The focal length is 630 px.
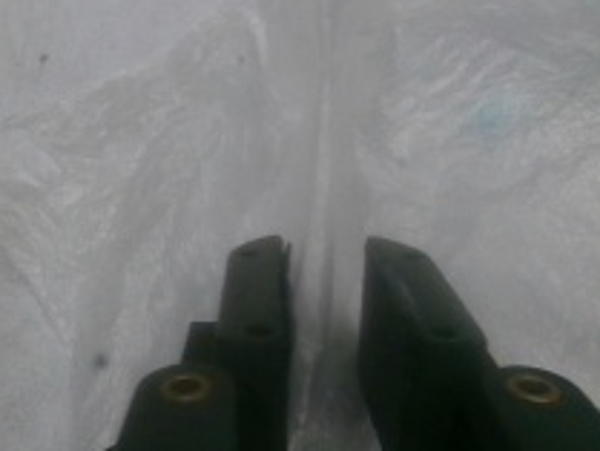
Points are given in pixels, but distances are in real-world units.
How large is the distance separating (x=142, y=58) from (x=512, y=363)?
0.102 m

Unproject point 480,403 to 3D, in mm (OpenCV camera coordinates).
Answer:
(20, 20, 68)

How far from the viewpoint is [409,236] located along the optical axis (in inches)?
4.17

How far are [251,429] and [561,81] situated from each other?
0.095 m

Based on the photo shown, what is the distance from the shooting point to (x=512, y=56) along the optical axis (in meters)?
0.132

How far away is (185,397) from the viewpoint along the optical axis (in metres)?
0.066

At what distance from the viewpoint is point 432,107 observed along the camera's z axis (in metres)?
0.124

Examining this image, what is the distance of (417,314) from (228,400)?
2.7 cm

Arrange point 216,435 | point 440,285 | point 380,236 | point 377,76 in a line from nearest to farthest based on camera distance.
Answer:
point 216,435 < point 440,285 < point 380,236 < point 377,76

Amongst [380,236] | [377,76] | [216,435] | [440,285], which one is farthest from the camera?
[377,76]

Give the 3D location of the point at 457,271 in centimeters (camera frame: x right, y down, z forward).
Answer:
(2.6, 0.8, 10.2)

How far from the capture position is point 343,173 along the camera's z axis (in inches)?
4.48

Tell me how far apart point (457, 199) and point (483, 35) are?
46mm

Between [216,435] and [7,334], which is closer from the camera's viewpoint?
[216,435]

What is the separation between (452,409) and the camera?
0.072 m

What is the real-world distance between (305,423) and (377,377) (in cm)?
1.3

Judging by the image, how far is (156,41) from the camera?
14.6 cm

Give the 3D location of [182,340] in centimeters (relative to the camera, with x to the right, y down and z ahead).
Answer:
(-1.9, 1.8, 9.8)

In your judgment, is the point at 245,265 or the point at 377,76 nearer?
the point at 245,265

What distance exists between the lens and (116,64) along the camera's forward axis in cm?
14.2

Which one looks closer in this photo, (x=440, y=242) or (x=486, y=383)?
(x=486, y=383)

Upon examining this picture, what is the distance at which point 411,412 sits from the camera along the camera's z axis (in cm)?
7.2

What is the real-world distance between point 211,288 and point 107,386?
0.086 feet
